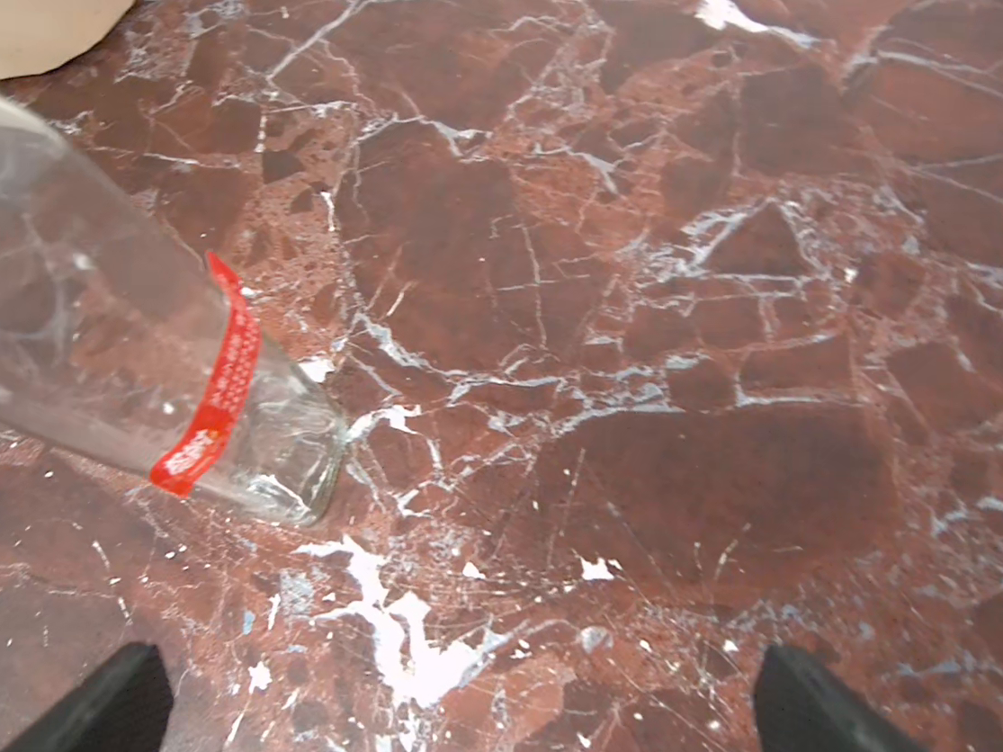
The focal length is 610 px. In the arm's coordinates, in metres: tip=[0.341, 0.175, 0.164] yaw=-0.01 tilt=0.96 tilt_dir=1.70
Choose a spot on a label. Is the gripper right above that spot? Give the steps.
Label: at (202, 442)
Where the gripper would land: (540, 668)
Offset right in the picture ≈ -0.089 m
Offset up in the picture ≈ 0.055 m
Picture right, in the arm's axes = (cos(yaw), sin(yaw)) = (cos(-0.01), sin(-0.01)) = (1.000, -0.010)
Picture up, in the arm's axes = (-sin(yaw), cos(yaw)) = (0.010, 1.000)
Move = offset right · picture right + offset up · picture up = -0.089 · (1.000, -0.010) + 0.055 · (0.010, 1.000) = (-0.088, 0.056) m
New position = tip + move = (0.341, 0.175) + (-0.088, 0.056) = (0.253, 0.231) m
Length of the move = √((-0.088)² + 0.056²) = 0.104 m
Lined up (within 0.02 m)? 0.104 ≥ 0.02, so no
